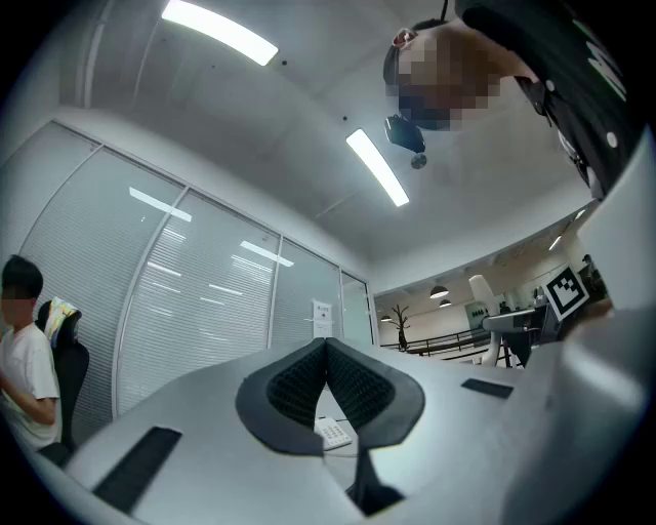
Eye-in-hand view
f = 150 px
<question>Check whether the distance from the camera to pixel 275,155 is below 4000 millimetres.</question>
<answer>Yep</answer>
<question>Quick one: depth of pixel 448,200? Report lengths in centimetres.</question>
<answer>249.0 centimetres</answer>
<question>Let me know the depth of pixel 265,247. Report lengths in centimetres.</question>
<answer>152.3 centimetres</answer>
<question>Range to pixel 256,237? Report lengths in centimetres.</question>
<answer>148.1 centimetres</answer>
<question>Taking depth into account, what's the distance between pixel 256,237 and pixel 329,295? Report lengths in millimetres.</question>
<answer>1145 millimetres</answer>
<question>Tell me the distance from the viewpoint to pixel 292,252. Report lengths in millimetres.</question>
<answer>1780 millimetres</answer>
